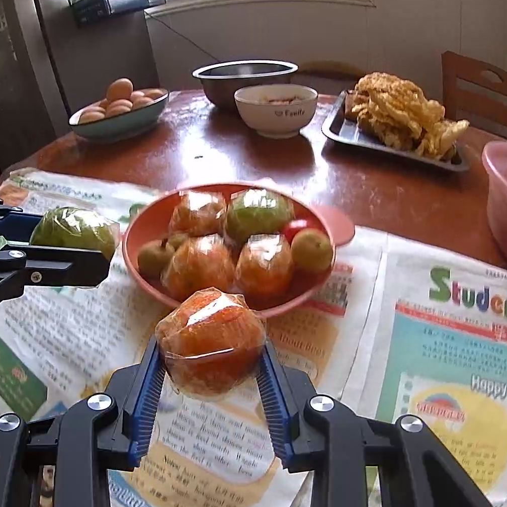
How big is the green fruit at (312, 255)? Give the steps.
True span ≈ 2.7 cm
Edge pixels: (312, 228), (312, 273)
Span in the image = 273 − 228 = 45 px
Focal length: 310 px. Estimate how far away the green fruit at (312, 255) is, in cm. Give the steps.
Depth = focal length × true span ÷ span in the image = 310 × 2.7 ÷ 45 = 18.6 cm
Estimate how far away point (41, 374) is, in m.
0.182
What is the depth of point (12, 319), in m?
0.220
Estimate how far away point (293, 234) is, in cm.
19.8
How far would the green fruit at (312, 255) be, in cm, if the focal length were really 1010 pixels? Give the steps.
Depth = focal length × true span ÷ span in the image = 1010 × 2.7 ÷ 45 = 60.6 cm
